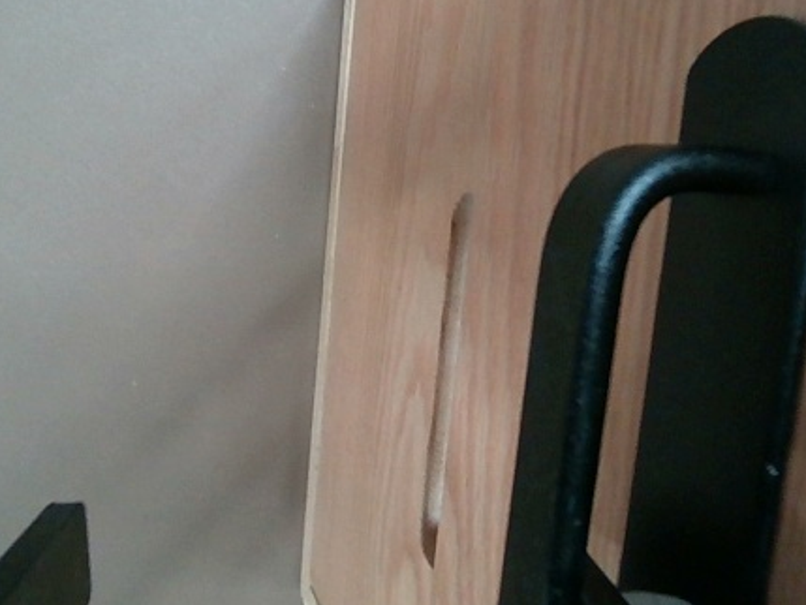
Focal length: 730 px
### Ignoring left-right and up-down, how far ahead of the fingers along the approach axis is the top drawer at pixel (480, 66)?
About 6.4 cm, forward only.

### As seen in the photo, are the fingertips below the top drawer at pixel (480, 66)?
Yes.

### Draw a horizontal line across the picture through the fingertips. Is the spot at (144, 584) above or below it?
The spot at (144, 584) appears below the fingertips in the picture.

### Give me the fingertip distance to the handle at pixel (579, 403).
The gap is 8.1 cm.

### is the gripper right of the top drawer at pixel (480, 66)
no

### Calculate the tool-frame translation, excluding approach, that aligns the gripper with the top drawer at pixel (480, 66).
It's 5.0 cm right and 9.4 cm up.

